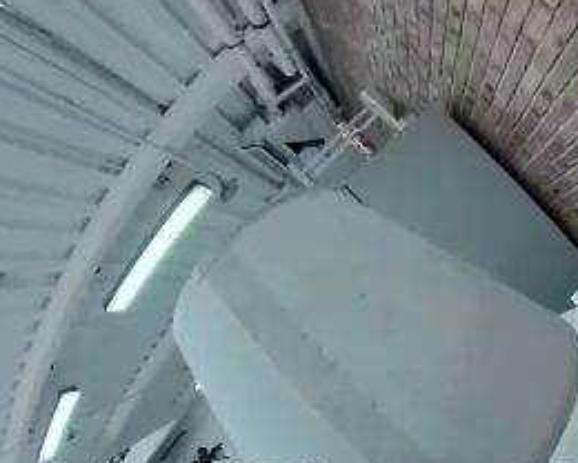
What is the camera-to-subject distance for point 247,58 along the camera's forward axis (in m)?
1.960

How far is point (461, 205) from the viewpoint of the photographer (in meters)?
1.175

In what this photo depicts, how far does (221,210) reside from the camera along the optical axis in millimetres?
3793

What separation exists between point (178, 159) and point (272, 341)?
2.529m

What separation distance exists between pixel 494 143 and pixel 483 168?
14.3cm

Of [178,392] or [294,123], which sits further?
[178,392]

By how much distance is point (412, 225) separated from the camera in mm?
1228

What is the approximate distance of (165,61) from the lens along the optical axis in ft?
6.997

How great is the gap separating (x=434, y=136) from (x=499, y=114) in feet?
0.906

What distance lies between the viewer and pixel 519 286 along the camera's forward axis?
1.045m

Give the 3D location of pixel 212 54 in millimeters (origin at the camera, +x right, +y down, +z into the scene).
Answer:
(-554, -1160, 2313)

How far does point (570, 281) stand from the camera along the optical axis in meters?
0.972

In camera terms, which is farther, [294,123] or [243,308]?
[294,123]

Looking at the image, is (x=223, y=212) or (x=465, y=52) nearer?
(x=465, y=52)

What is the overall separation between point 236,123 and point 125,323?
247.3cm

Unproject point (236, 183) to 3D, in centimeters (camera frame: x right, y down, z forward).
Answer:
(-41.7, -37.8, 286.4)

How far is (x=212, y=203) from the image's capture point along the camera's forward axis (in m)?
3.586

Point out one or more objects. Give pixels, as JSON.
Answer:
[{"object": "shade", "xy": [376, 390]}]
